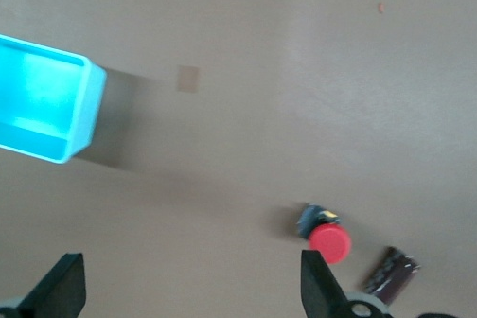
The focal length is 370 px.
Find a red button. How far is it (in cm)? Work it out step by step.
Location: (329, 238)
Edges: (315, 228), (346, 255)
Apparent size = √((346 − 315)² + (255 − 228)²) = 41 px
True size ≈ 3.9 cm
Depth = focal length × true size / apparent size = 370 × 3.9 / 41 = 35.2 cm
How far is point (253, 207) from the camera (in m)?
0.425
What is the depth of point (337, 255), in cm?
34.7
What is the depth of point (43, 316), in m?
0.115
